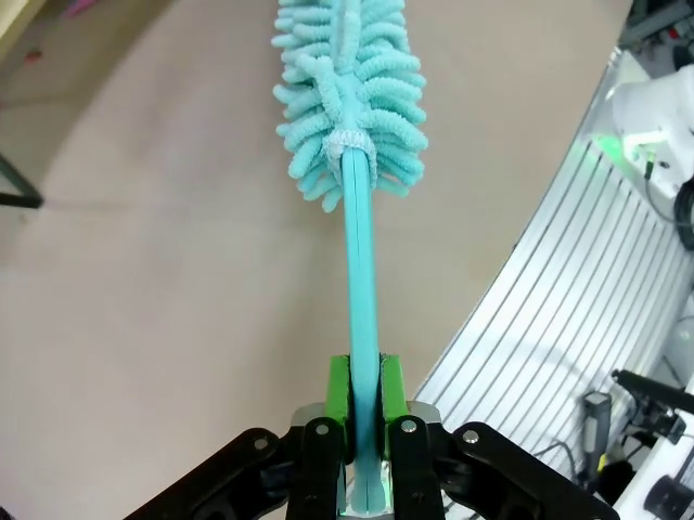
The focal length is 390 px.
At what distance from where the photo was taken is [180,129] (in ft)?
1.000

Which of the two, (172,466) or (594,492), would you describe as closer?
(172,466)

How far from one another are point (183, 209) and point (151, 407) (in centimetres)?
18.4

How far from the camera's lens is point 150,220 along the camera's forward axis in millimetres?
306

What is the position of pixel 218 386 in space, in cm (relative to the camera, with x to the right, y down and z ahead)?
(-12.0, 10.6, 32.5)

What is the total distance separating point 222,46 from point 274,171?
132 millimetres

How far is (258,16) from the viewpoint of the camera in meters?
0.307

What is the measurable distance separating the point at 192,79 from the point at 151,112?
4.7cm

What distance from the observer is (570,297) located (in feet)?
1.767

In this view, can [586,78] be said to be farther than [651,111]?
No

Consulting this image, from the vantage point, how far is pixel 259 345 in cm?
32.9

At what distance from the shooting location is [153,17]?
0.951ft

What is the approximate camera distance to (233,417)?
329 mm

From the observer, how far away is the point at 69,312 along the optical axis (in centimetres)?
29.7

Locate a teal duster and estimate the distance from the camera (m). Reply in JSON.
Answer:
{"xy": [354, 99], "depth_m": 0.135}

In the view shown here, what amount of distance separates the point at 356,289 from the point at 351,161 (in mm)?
44

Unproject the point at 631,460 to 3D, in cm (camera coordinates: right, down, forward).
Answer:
(52.4, 36.6, 54.3)

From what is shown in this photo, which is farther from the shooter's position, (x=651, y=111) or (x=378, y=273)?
(x=651, y=111)
